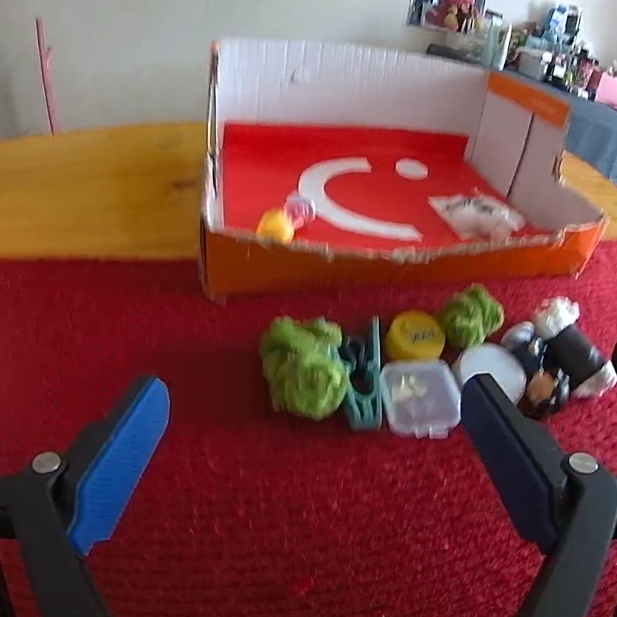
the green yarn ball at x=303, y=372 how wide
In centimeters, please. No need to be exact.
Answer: About 3 cm
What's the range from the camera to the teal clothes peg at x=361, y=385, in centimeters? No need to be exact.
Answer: About 17 cm
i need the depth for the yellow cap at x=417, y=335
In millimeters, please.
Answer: About 197 mm
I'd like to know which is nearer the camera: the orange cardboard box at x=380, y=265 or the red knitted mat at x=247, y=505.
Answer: The red knitted mat
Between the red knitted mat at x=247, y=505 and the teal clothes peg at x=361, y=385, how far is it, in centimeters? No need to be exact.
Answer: About 7 cm
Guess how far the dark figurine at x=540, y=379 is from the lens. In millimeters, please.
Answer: About 174 mm
